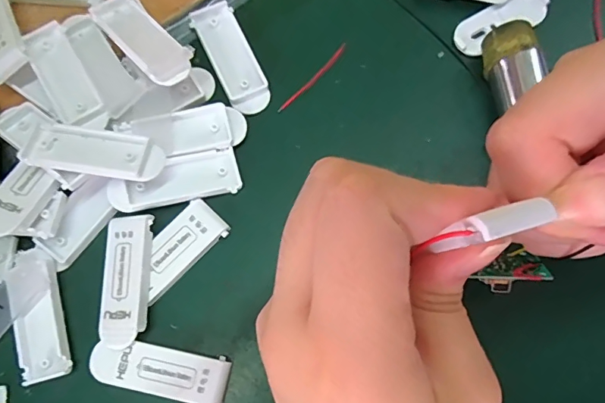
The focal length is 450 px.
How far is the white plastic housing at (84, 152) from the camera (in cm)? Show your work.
Opposite edges: (27, 143), (166, 164)
Real size ≈ 6.0 cm
Apparent size = sqrt((166 - 27)^2 + (164 - 143)^2) = 141 px
Distance = focal length * real size / apparent size = 450 * 6.0 / 141 = 19.1 cm
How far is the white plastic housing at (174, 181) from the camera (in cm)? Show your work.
Opposite edges: (107, 195), (239, 169)
Real size ≈ 6.0 cm
Apparent size = sqrt((239 - 107)^2 + (195 - 169)^2) = 135 px
Distance = focal length * real size / apparent size = 450 * 6.0 / 135 = 20.0 cm
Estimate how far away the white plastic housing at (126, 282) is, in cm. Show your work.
Opposite edges: (131, 216), (120, 350)
Real size ≈ 5.8 cm
Apparent size = sqrt((131 - 120)^2 + (350 - 216)^2) = 134 px
Distance = focal length * real size / apparent size = 450 * 5.8 / 134 = 19.5 cm
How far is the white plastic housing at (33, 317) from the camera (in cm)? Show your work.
Opposite edges: (24, 251), (47, 381)
Real size ≈ 5.6 cm
Apparent size = sqrt((47 - 24)^2 + (381 - 251)^2) = 132 px
Distance = focal length * real size / apparent size = 450 * 5.6 / 132 = 19.1 cm
